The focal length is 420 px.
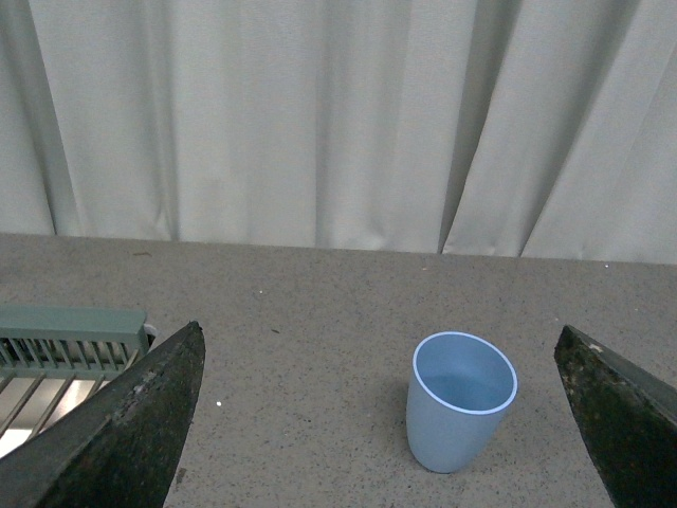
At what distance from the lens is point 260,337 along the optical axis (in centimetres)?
48.1

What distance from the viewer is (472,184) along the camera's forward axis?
22.57 inches

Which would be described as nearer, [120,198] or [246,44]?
[246,44]

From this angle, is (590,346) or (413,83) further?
(413,83)

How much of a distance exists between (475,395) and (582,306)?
299 millimetres

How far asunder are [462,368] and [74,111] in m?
0.548

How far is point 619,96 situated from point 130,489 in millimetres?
625

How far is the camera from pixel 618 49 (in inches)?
18.90

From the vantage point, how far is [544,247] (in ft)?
2.124

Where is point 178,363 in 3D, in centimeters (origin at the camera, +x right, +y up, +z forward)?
(-3.2, -2.0, 8.3)

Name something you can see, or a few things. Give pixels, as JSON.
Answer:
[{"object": "blue cup", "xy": [462, 401]}]

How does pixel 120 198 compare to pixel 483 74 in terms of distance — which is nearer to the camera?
pixel 483 74

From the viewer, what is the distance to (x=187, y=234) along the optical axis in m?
0.635

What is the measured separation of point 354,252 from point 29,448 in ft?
1.907

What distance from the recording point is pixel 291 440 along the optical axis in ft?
1.229

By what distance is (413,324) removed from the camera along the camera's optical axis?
1.685 feet

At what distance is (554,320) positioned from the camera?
1.765ft

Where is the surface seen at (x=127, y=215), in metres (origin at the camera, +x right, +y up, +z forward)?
(-0.311, 0.066, 0.620)
